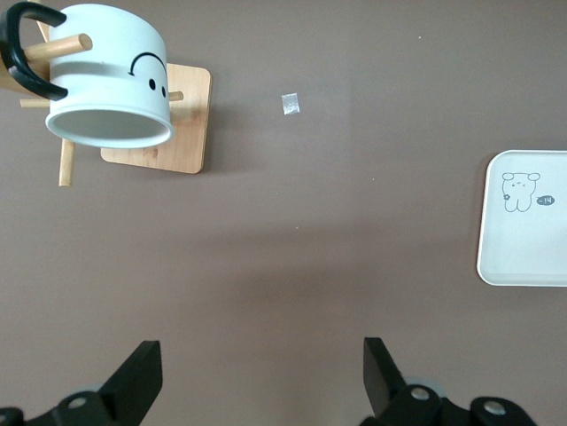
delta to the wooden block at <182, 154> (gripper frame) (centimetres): 15 left, then 13 up, then 38 forward
